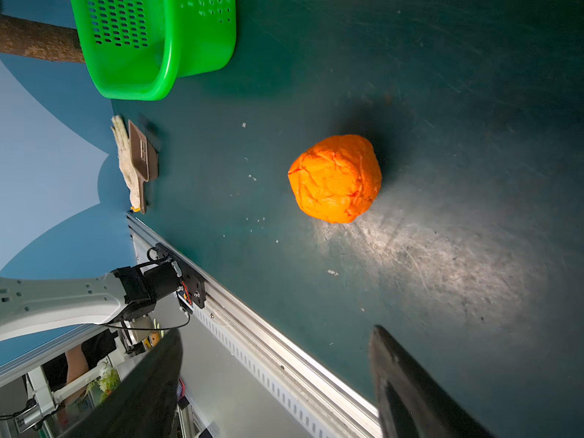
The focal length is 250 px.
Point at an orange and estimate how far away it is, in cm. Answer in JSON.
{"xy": [333, 174], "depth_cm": 16.8}
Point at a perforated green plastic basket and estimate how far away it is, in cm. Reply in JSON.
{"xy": [149, 43], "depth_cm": 37.3}
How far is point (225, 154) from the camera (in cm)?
34.0
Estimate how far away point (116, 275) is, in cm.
47.0
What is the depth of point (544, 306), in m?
0.15
